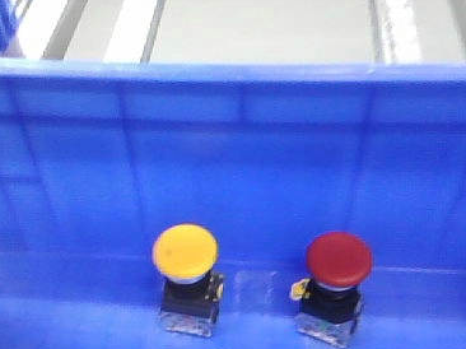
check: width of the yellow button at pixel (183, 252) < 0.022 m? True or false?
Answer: False
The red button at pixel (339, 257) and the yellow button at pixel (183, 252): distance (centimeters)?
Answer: roughly 8.7 cm
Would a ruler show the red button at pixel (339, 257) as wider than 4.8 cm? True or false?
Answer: False
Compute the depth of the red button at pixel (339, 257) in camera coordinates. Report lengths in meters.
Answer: Its depth is about 0.349 m.
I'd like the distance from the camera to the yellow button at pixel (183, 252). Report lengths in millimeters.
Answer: Around 354 mm.
